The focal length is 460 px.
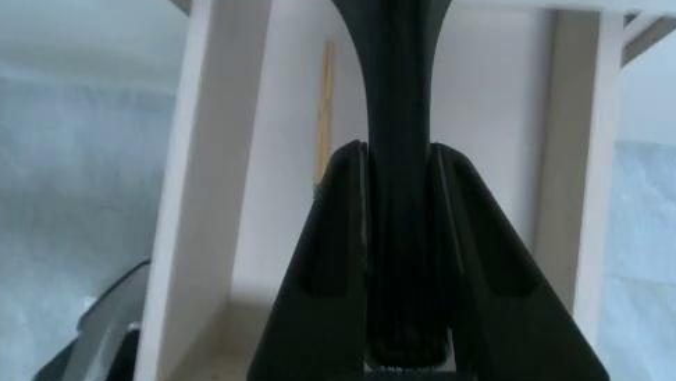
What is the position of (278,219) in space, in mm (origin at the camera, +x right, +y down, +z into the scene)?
(-68, 33, 535)

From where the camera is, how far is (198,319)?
0.460m

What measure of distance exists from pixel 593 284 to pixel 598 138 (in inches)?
4.81

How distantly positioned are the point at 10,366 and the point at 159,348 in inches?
35.55

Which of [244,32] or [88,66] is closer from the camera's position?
[244,32]

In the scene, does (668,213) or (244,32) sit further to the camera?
(668,213)

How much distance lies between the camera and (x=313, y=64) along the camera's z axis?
52.8 centimetres

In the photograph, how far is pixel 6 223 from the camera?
1.072m

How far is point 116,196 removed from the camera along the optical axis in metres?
1.027

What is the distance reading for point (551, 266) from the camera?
430 millimetres

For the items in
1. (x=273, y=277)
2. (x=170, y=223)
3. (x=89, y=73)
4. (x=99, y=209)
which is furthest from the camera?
(x=99, y=209)

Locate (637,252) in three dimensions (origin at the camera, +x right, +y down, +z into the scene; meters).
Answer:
(0.567, 0.117, 0.824)

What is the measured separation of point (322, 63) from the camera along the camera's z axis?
52.1 cm

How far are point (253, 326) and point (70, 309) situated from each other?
709 mm

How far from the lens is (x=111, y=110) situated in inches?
40.89

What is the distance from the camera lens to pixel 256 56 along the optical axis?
19.77 inches

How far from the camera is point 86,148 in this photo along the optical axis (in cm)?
104.6

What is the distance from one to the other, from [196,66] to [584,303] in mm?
389

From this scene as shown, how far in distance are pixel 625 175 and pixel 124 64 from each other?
0.861 m

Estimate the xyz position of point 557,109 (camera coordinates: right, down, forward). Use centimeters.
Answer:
(23.1, -8.6, 45.9)

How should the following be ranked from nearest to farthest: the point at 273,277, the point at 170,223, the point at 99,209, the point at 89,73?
the point at 170,223
the point at 273,277
the point at 89,73
the point at 99,209

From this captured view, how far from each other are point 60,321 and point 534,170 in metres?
1.037

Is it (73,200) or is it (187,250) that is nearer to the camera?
(187,250)
